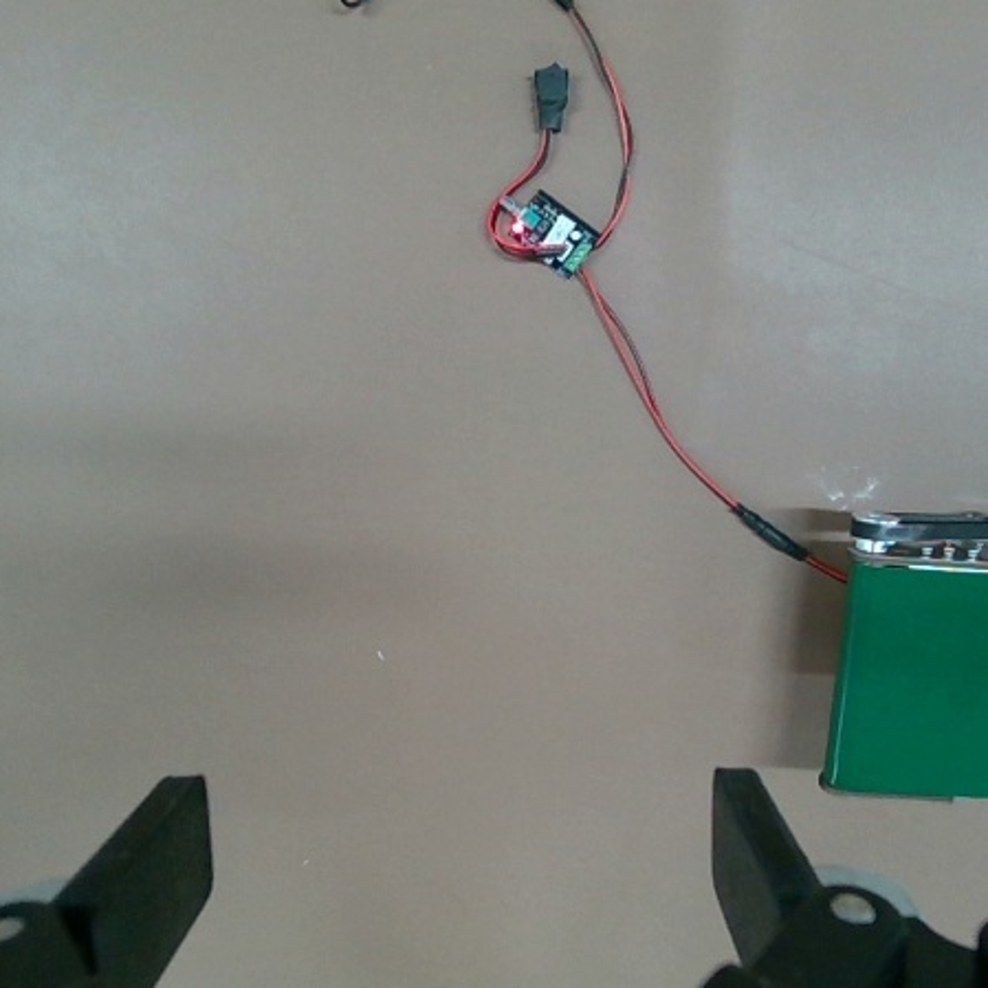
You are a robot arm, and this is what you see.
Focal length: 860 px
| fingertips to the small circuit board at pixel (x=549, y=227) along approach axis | 39.2 cm. |
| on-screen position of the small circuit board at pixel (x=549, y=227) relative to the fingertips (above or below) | Above. |
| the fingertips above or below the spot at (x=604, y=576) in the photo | Below. |
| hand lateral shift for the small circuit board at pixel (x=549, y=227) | 2.8 cm to the right. |
